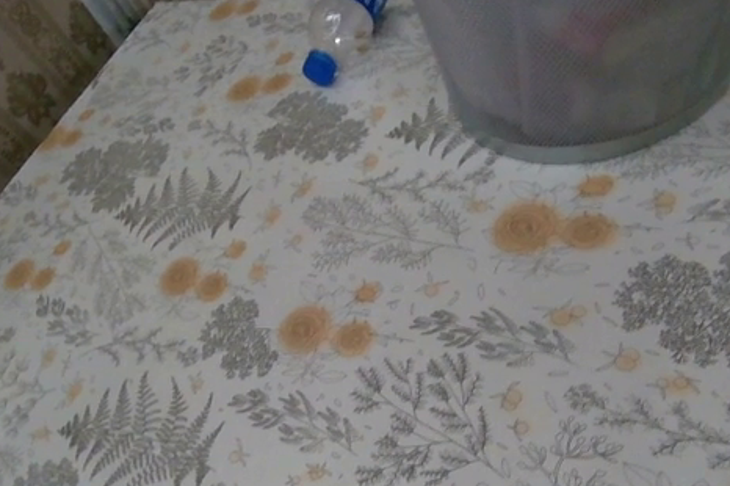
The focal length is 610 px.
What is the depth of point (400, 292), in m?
0.438
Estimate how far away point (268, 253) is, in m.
0.509
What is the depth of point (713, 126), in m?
0.408
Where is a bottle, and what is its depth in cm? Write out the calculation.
Location: (348, 11)
Edges: (316, 5), (373, 28)
Span in pixels = √((373 − 316)² + (28 − 5)²) = 61 px
Physical span ≈ 5.7 cm
Depth = focal length × physical span / span in pixels = 610 × 5.7 / 61 = 57.0 cm
